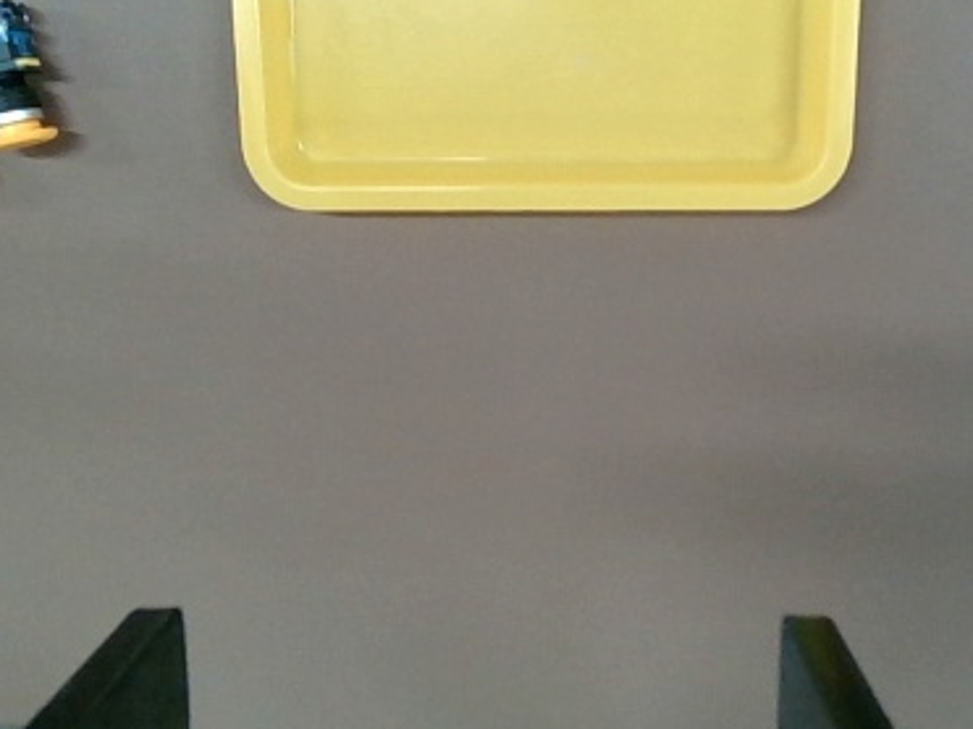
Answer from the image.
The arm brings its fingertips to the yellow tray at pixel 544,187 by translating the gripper 0.6 cm right, 5.8 cm up and 41.5 cm forward.
